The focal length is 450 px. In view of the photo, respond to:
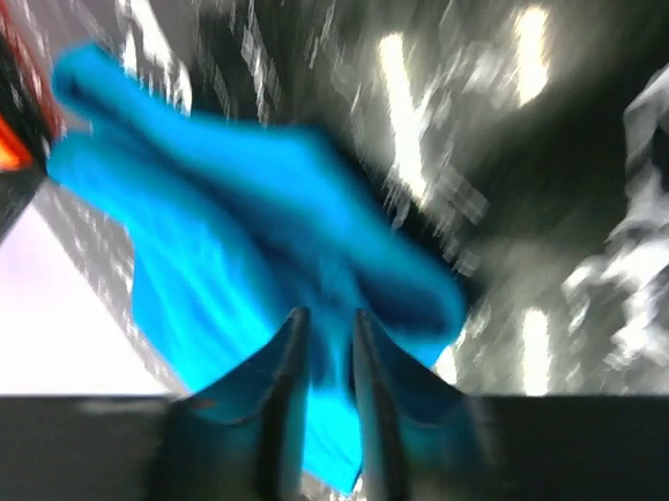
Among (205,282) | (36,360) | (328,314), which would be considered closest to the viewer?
(328,314)

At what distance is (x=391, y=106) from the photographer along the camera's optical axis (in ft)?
0.436

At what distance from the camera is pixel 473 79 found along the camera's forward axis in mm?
112

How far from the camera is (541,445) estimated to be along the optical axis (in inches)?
1.24

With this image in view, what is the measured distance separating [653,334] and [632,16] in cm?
7.9

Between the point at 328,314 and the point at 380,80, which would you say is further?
the point at 328,314

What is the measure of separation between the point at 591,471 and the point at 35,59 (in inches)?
14.81

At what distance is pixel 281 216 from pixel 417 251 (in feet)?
0.195

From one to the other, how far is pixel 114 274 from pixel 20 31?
29.5 centimetres

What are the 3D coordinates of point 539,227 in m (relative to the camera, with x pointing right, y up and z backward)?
(0.056, 0.006, -0.123)

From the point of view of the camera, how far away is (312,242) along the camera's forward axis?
0.181 meters

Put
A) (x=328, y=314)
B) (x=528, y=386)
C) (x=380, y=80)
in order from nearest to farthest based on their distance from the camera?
(x=380, y=80), (x=528, y=386), (x=328, y=314)

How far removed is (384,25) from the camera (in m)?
0.120

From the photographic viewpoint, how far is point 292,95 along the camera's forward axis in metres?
0.158

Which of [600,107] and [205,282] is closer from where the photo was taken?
[600,107]

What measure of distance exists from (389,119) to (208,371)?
0.211m

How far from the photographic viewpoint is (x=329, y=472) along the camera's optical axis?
0.954 ft

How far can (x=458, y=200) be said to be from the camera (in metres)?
0.136

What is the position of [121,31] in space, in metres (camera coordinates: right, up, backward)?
(-0.098, 0.101, -0.208)

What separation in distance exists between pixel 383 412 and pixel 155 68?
196 mm

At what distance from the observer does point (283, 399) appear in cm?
7.7

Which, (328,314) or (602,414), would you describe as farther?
(328,314)

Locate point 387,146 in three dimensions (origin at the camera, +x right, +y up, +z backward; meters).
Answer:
(0.017, 0.033, -0.142)
